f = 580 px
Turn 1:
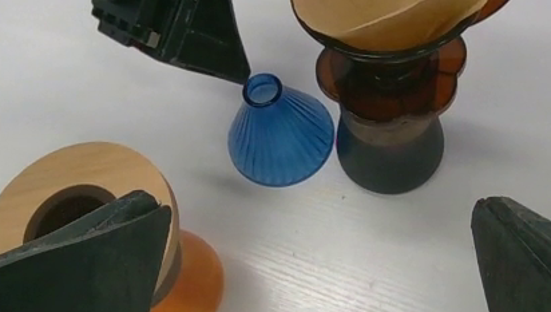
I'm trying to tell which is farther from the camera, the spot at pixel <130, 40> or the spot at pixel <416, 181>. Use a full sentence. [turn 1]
Between the spot at pixel <416, 181> and the spot at pixel <130, 40>, the one that lies farther from the camera is the spot at pixel <416, 181>.
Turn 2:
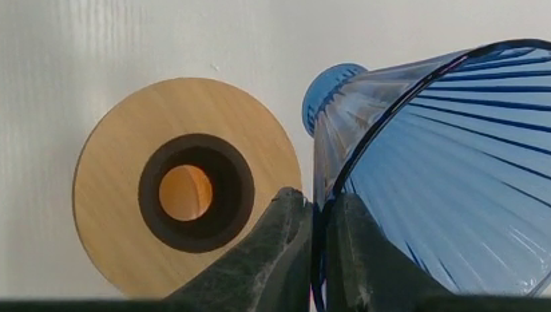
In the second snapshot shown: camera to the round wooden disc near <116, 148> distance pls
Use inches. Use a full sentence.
As far as I can tell, the round wooden disc near <116, 148> is 11.3 in from the camera.
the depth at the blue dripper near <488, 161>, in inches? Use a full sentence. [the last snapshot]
The camera sees the blue dripper near <488, 161> at a depth of 6.8 in.
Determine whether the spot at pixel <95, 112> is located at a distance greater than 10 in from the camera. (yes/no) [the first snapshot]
yes
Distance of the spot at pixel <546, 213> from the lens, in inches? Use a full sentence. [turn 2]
The spot at pixel <546, 213> lies at roughly 6.7 in from the camera.
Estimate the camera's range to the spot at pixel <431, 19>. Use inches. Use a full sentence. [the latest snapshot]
The z-distance from the camera to the spot at pixel <431, 19> is 22.1 in.
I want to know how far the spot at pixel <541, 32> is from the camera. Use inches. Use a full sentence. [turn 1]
The spot at pixel <541, 32> sits 19.9 in from the camera.
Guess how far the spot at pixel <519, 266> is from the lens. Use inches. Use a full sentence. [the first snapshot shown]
The depth of the spot at pixel <519, 266> is 4.5 in.
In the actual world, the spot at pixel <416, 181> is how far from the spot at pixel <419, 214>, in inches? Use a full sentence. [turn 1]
The spot at pixel <416, 181> and the spot at pixel <419, 214> sit about 1.1 in from each other.
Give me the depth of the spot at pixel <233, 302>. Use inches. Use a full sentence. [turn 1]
The distance between the lens and the spot at pixel <233, 302> is 18.1 in.
